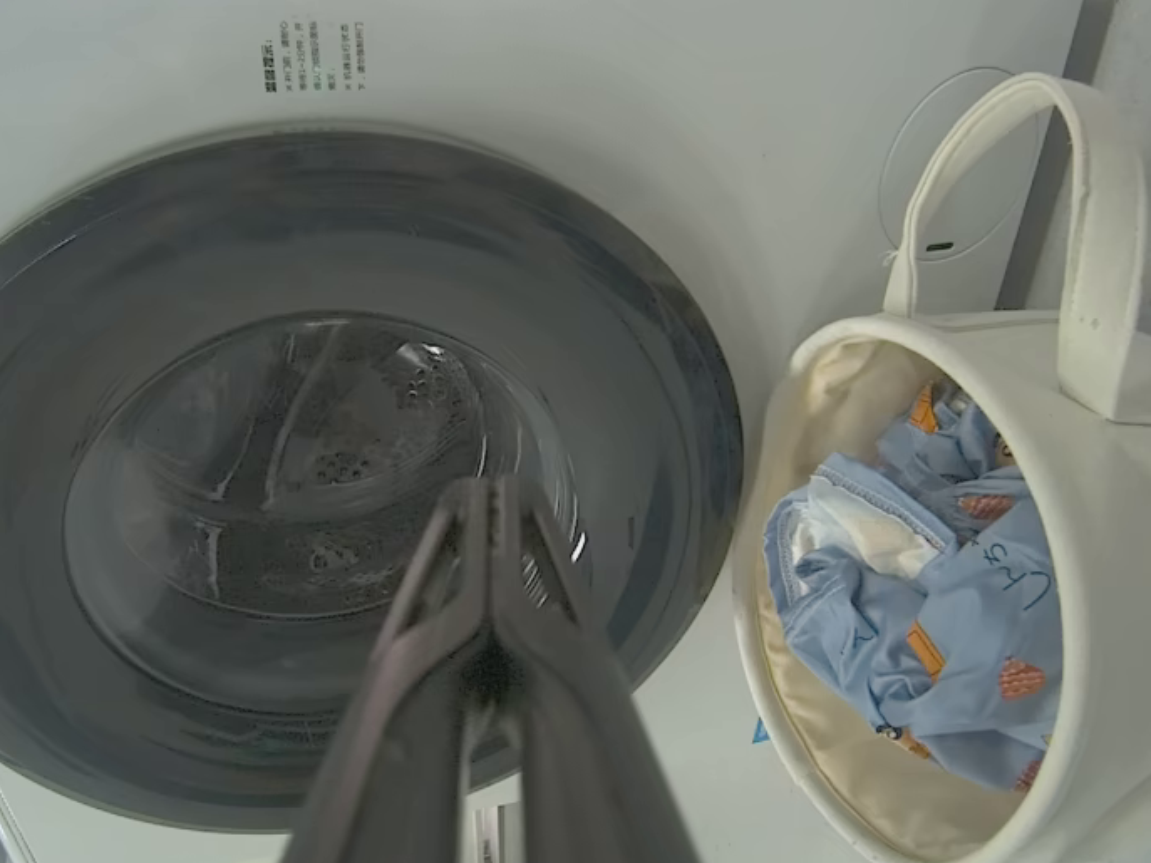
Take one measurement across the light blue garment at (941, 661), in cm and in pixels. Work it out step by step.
True size ~ 15.2 cm
Edge pixels: (877, 469), (981, 781)
Size in pixels = sqrt((981 - 877)**2 + (781 - 469)**2) = 329 px
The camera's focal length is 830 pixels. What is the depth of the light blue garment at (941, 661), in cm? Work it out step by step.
Depth = focal length * true size / size in pixels = 830 * 15.2 / 329 = 38.3 cm
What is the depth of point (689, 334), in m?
0.422
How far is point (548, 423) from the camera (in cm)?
47.7
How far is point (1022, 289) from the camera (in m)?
0.500
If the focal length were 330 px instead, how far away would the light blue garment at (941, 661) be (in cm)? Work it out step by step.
Depth = focal length * true size / size in pixels = 330 * 15.2 / 329 = 15.2 cm
